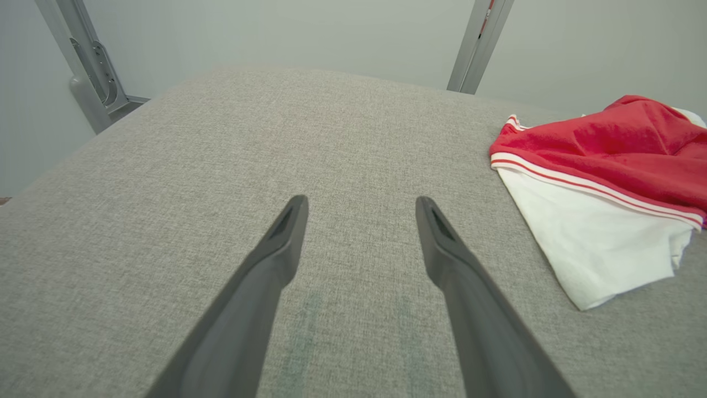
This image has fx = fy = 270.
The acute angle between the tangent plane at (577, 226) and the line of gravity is 74 degrees.
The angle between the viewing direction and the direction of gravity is 42 degrees.
